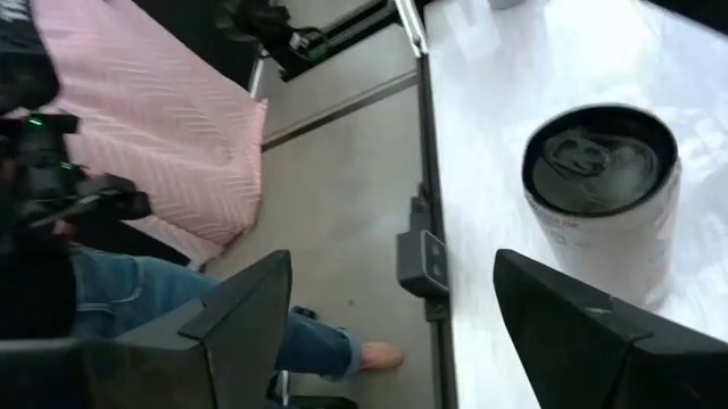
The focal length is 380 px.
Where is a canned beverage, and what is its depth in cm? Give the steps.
Location: (600, 175)
Endpoints: (524, 191), (674, 211)
Span in the image = √((674 − 524)² + (211 − 191)²) = 151 px
Real span ≈ 6.1 cm
Depth = focal length × real span ÷ span in the image = 380 × 6.1 ÷ 151 = 15.4 cm
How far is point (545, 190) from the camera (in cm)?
15.9
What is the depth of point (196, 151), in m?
1.92
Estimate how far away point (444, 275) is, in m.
0.32
